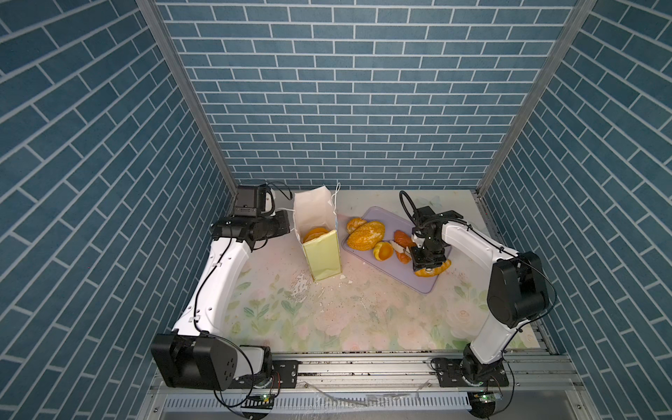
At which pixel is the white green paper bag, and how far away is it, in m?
(315, 208), 0.932 m
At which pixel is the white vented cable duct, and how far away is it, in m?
(286, 403), 0.712 m
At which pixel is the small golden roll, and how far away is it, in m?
(352, 225), 1.043 m
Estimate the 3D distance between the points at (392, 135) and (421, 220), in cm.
43.9
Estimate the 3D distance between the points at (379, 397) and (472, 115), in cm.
100.8
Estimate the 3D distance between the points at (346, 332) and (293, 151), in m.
0.75
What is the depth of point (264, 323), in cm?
85.5
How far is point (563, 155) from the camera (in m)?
0.80
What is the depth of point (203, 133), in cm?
101.4
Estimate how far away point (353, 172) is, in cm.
121.1
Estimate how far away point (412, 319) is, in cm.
86.3
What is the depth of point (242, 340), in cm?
81.8
